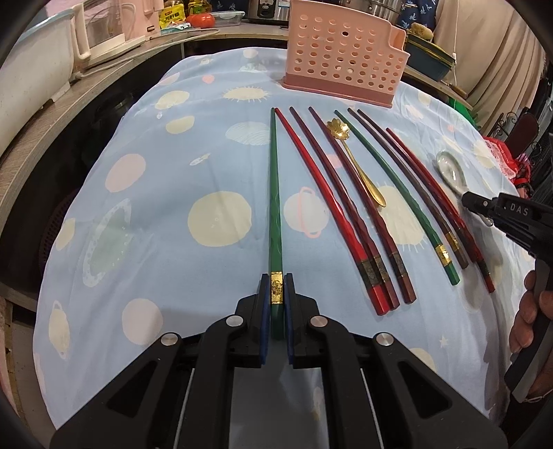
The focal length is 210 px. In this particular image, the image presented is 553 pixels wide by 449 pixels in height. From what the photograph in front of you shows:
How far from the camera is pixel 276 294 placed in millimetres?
116

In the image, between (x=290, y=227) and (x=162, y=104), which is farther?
(x=162, y=104)

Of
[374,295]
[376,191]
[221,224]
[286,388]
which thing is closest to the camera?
[286,388]

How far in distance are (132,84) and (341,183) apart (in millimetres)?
588

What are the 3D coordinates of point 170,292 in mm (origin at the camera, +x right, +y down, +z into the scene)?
(-65, 41, 115)

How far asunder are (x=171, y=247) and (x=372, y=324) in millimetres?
141

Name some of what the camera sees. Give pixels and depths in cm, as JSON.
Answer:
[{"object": "table", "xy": [145, 221], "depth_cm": 13.7}, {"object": "green chopstick", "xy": [275, 193], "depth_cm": 16.1}]

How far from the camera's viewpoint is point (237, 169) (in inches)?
6.74

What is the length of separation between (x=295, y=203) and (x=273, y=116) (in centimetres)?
12.2

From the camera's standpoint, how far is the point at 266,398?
0.088 m

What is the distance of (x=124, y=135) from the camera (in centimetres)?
19.4

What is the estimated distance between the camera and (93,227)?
0.127 m

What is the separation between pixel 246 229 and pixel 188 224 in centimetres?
4.2

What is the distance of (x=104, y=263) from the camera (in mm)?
115

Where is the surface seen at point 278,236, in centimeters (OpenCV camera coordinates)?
(0.1, 0.8, 14.3)

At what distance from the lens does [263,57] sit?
1.027ft

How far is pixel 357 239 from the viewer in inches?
5.84

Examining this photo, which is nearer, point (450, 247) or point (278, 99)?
point (450, 247)
